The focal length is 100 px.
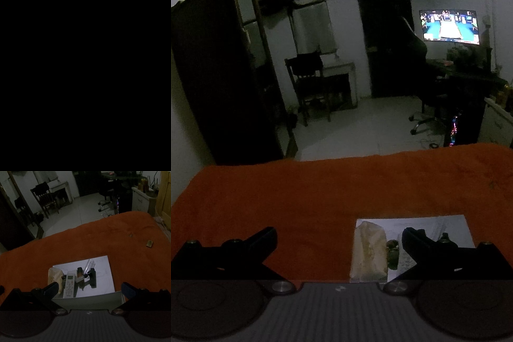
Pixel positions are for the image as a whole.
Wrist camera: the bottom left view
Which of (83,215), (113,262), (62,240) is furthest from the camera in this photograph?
(83,215)

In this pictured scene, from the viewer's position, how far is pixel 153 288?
39.9cm

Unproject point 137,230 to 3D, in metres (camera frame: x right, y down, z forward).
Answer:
(0.394, -0.200, 0.654)

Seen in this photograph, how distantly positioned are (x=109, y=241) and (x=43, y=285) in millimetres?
549

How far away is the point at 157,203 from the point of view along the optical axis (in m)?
0.652

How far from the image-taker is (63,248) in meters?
0.743

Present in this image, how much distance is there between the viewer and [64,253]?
0.712 m

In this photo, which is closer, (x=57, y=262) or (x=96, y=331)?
(x=96, y=331)

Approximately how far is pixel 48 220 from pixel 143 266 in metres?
2.609

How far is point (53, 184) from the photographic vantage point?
2310 millimetres

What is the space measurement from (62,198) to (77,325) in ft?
10.759

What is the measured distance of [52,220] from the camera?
7.737 ft

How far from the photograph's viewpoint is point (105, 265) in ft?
1.803

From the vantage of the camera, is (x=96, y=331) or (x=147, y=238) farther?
(x=147, y=238)

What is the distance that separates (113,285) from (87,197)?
3030 mm

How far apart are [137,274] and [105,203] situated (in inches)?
85.50

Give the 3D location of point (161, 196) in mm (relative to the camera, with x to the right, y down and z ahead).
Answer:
(683, -574, 570)

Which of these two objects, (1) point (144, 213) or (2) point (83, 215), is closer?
(1) point (144, 213)

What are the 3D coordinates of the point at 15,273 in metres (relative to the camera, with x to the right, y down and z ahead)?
(-0.668, 0.152, 0.748)

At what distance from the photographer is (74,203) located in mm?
2654

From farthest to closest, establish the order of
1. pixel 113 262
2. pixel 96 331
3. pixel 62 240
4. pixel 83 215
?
pixel 83 215 > pixel 62 240 > pixel 113 262 > pixel 96 331

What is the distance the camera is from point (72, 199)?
2834 mm

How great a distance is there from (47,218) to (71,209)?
2.373 ft
